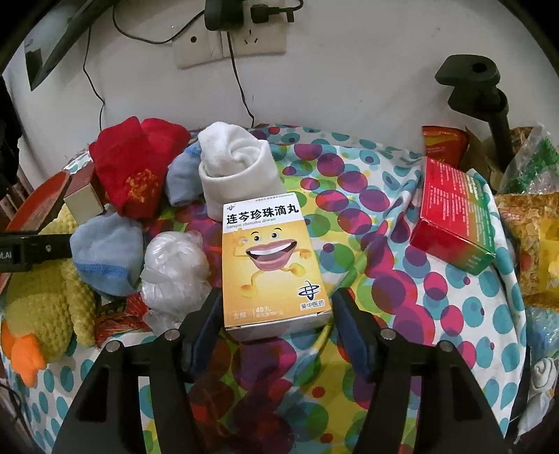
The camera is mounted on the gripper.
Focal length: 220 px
The camera sees the spot at pixel [355, 200] at a depth of 175 mm.
The Euclidean distance from the spot at pixel [97, 276] to the spot at pixel [203, 223] measures 97 mm.
Measured from the camera, the spot at pixel [412, 96] is 183 mm away.
The depth of the spot at pixel [387, 270] is 131 mm.
The image puts the spot at pixel [195, 97] at a depth of 267 mm.
The range from the camera to the spot at pixel [97, 276] is 99 mm.
